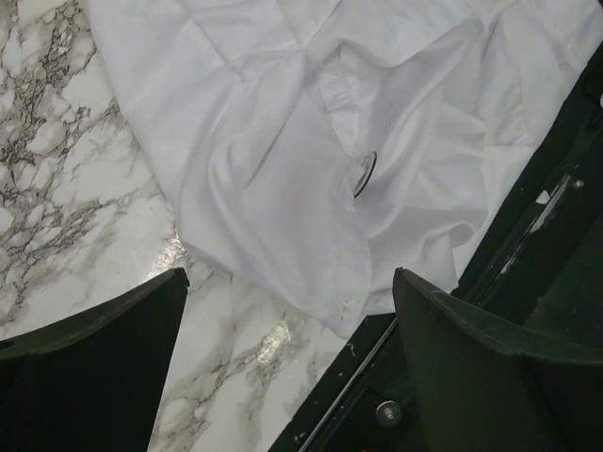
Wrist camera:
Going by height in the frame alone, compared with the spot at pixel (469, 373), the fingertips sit higher.
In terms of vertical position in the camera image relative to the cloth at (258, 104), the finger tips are further down.
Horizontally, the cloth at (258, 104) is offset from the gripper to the left.
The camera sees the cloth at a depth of 29.4 cm.
